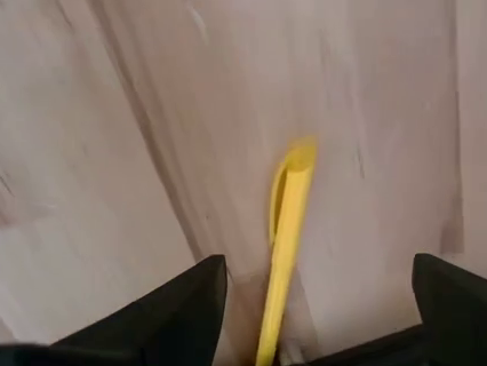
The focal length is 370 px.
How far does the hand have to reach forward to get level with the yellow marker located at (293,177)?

6.6 cm

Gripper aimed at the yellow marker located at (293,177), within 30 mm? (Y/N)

Y

